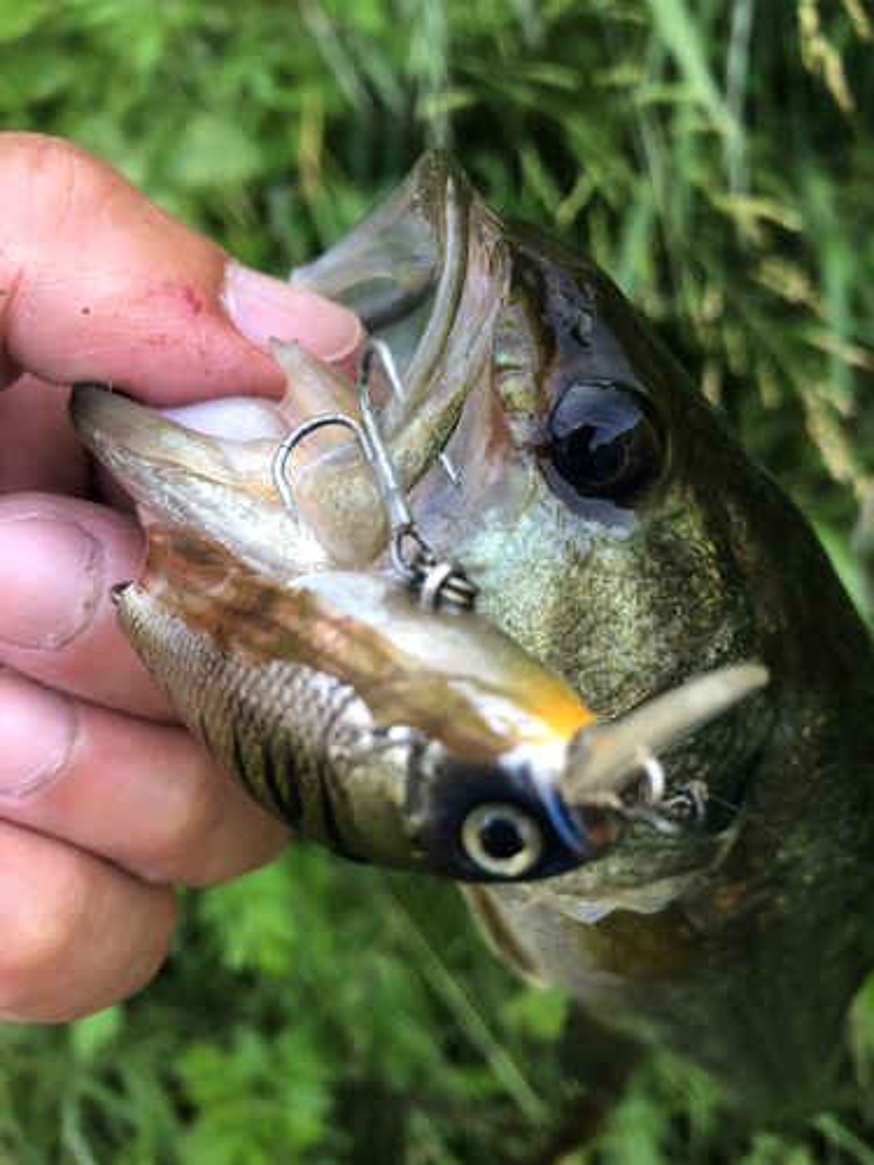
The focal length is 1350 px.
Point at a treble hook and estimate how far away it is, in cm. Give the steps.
Pixel: (388, 490)
Edges: (362, 348), (460, 606)
Span in the image = √((460 - 362)² + (606 - 348)²) = 276 px
Physical span ≈ 2.5 cm
Distance from the camera = focal length · physical span / span in the image = 1350 · 2.5 / 276 = 12.2 cm
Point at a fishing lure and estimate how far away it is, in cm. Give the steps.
Pixel: (402, 702)
Edges: (127, 585), (672, 828)
Span in the image = √((672 - 127)² + (828 - 585)²) = 597 px
Physical span ≈ 5.1 cm
Distance from the camera = focal length · physical span / span in the image = 1350 · 5.1 / 597 = 11.5 cm
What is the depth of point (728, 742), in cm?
15.9
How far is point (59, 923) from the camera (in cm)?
18.1
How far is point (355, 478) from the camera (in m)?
0.140
